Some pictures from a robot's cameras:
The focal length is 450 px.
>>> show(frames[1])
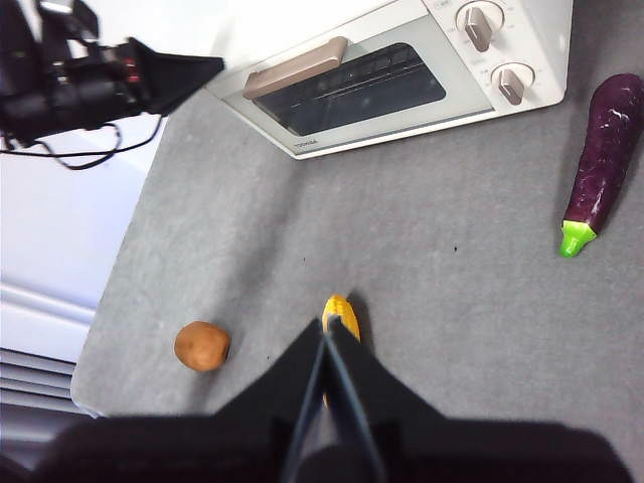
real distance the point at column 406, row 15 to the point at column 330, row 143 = 245mm
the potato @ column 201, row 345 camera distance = 597mm
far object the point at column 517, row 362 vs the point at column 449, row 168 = The point at column 449, row 168
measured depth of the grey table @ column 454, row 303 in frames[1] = 450mm
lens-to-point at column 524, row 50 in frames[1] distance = 381mm
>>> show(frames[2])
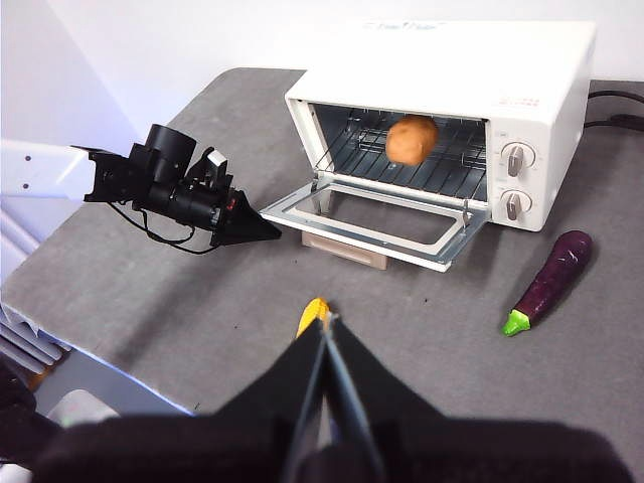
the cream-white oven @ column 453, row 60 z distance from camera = 587mm
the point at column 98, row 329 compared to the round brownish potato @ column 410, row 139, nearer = The round brownish potato @ column 410, row 139
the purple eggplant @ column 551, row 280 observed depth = 540mm
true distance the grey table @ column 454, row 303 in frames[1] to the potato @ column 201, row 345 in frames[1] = 336mm
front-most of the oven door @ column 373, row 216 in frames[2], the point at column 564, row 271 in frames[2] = The point at column 564, row 271 in frames[2]
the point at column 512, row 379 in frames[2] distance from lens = 513mm
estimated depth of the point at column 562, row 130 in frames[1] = 450mm
